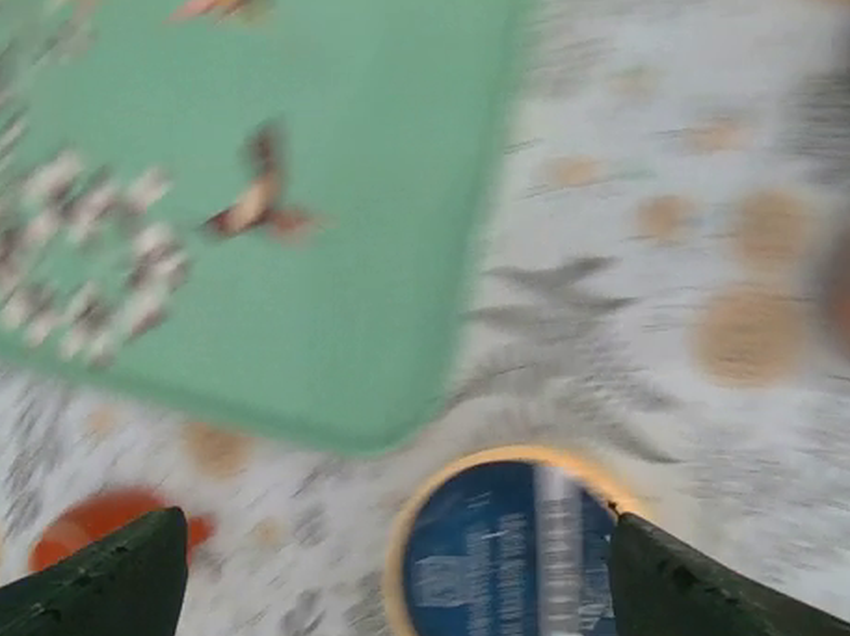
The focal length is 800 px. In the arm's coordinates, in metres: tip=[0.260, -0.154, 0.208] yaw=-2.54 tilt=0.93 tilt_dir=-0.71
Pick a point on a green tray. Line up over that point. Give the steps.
Green tray: pixel (30, 134)
Going straight down, the gripper lands at: (536, 488)
Offset right in the image: about -0.262 m
Offset up in the image: about 0.174 m
Image right, in the arm's axes = (cos(yaw), sin(yaw)) = (cos(-2.54), sin(-2.54)) = (-0.824, -0.566)
Image up, in the arm's axes = (-sin(yaw), cos(yaw)) = (0.566, -0.824)
Move = offset right * image right + offset up * image up = -0.262 * (-0.824, -0.566) + 0.174 * (0.566, -0.824) = (0.314, 0.005) m
Target = tip + move = (0.260, -0.154) + (0.314, 0.005) = (0.574, -0.149) m
Length of the move = sqrt(0.314^2 + 0.005^2) = 0.314 m
Lined up before moving (within 0.02 m)? 0.314 >= 0.02, so no
